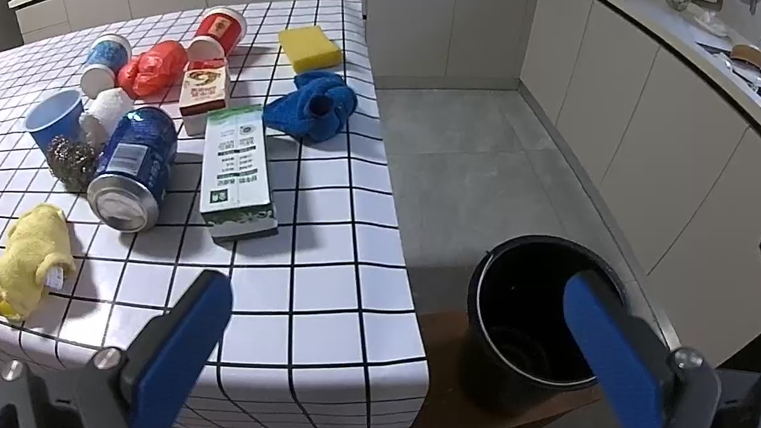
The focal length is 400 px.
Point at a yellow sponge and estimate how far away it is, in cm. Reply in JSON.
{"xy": [307, 48], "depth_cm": 47.6}
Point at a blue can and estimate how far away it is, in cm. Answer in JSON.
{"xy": [132, 179], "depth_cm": 23.7}
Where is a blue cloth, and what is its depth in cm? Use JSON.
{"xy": [314, 112], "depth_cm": 34.5}
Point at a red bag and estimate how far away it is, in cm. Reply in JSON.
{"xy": [156, 68], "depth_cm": 39.5}
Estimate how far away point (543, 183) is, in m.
1.60
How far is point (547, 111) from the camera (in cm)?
182.9
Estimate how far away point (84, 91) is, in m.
0.39
